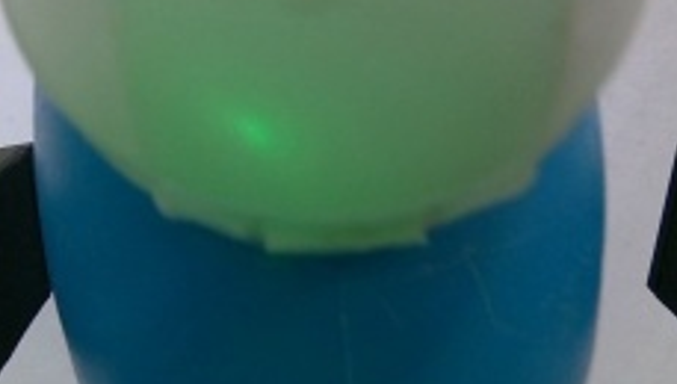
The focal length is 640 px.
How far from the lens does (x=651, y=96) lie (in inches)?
9.15

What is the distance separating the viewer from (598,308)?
0.22 meters

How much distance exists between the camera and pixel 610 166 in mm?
227

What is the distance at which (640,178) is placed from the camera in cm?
22.7

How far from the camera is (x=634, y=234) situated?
0.22 meters

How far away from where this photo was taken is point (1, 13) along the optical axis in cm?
22.4

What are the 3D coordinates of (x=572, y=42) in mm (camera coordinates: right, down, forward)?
(83, -54, 234)

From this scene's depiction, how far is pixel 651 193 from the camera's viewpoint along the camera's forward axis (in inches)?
8.92

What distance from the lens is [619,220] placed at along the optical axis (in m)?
0.22

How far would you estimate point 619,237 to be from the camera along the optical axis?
0.22 meters
